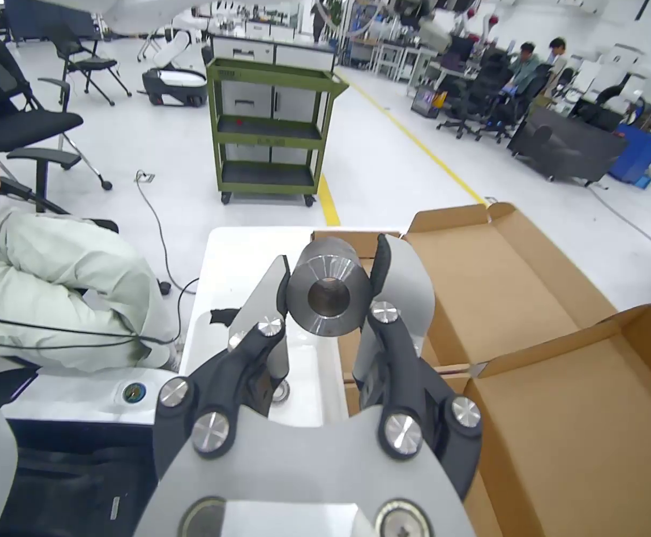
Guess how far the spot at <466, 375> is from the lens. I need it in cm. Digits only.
37.7
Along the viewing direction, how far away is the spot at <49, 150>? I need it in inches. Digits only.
27.8
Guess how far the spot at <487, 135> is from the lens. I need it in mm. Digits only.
3270
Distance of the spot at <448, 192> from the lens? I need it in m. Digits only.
2.081
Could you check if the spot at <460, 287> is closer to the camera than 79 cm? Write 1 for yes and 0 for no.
1
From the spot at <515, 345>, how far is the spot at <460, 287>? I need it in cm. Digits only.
12.7
